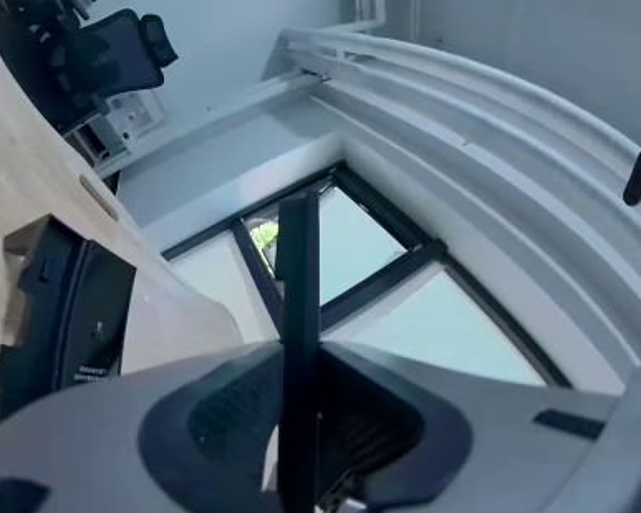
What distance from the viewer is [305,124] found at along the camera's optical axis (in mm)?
1583

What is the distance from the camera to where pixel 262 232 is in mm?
1759

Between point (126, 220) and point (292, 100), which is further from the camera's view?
point (292, 100)

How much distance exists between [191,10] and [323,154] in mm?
1521

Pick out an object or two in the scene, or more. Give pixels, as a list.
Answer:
- handset [43,328]

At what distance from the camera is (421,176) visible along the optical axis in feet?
3.85

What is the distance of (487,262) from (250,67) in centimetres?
223.8

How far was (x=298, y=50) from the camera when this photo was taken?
168.9 cm

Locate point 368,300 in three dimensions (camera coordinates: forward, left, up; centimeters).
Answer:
(112.9, -21.6, -19.9)

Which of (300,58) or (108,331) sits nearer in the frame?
(108,331)

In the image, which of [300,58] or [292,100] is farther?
[292,100]

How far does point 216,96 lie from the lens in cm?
176.3

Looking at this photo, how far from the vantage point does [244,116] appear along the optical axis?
1.79 metres

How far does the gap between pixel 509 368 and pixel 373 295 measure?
2.339 feet

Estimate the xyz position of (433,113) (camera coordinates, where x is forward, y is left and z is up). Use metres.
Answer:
(1.019, -0.547, 0.659)

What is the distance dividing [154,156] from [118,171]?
380 millimetres

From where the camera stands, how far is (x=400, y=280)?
45.86 inches

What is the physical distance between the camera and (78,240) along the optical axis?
0.539 ft
